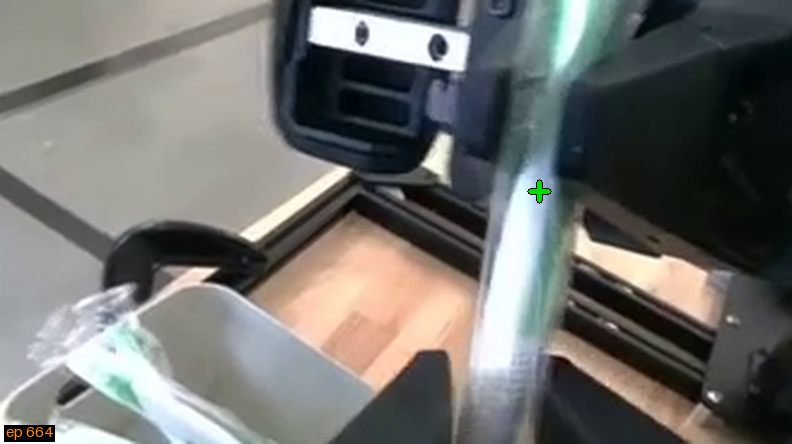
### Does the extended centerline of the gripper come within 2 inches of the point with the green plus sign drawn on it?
Yes

